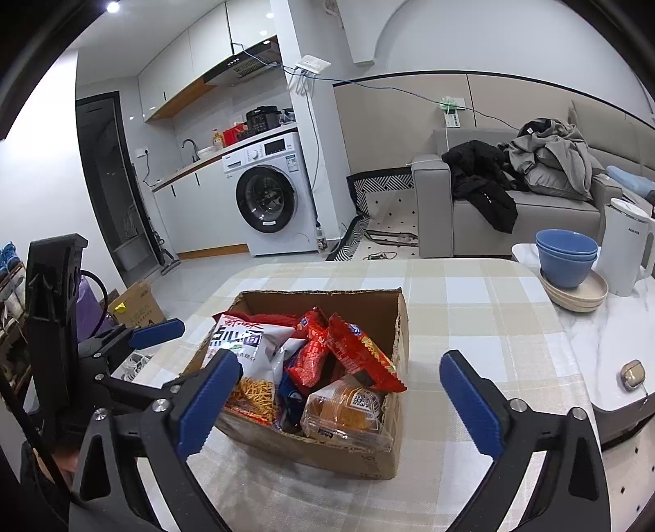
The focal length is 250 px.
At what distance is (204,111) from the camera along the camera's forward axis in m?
2.022

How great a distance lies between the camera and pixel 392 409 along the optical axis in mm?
163

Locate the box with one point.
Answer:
(403, 323)

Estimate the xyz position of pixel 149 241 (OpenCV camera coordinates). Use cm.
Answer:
(-233.3, -51.8, 241.3)

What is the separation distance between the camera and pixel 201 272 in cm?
216.1

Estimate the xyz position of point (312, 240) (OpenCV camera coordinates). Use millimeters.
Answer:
(-206, -335, 1940)

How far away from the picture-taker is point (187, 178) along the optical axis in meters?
1.993

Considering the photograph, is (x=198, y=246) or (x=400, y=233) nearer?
(x=400, y=233)

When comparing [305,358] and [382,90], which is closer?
[305,358]

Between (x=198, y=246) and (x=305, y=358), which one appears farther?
(x=198, y=246)

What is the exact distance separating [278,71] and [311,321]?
97.38 inches

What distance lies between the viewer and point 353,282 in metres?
0.514

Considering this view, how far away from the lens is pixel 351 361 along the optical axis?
0.573ft

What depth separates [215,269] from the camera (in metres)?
2.138

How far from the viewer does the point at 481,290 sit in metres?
0.415

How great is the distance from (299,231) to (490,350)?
1.785 meters

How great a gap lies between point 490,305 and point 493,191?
1.098m

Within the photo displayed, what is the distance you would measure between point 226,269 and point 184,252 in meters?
1.034
